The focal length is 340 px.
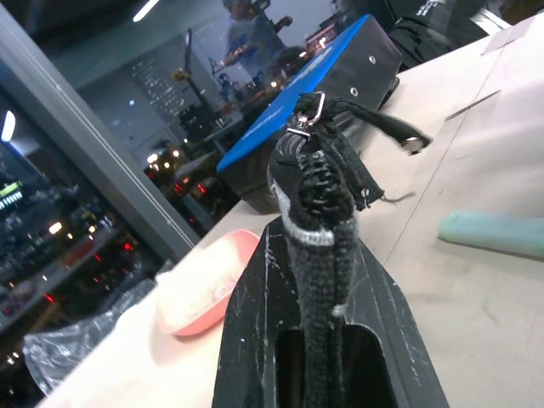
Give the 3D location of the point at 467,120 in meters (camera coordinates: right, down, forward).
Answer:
(0.234, -0.102, 0.398)

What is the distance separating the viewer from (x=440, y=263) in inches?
9.78

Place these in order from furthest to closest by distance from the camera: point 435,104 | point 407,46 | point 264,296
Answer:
point 407,46, point 435,104, point 264,296

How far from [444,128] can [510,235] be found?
0.749 feet

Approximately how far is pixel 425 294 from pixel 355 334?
20.1cm

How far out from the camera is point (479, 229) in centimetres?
24.7

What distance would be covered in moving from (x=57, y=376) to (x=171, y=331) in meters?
0.540

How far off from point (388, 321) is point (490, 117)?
15.79 inches

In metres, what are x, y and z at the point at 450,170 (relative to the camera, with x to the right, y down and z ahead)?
(0.181, -0.036, 0.338)

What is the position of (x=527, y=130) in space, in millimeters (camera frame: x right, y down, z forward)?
(242, -72, 315)

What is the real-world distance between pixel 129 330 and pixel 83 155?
0.665 meters

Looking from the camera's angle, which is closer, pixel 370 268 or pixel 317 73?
pixel 370 268

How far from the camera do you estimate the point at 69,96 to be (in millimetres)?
953

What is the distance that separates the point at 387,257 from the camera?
0.291 m

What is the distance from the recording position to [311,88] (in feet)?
1.489

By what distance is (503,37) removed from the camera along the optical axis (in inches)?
21.47

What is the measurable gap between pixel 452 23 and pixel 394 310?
1012 mm

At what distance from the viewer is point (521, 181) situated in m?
0.265

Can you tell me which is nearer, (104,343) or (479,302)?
(479,302)

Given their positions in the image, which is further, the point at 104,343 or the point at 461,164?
the point at 104,343

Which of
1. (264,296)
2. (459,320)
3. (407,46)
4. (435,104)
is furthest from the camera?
(407,46)

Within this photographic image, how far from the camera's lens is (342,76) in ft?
1.595

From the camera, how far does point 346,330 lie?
0.060m
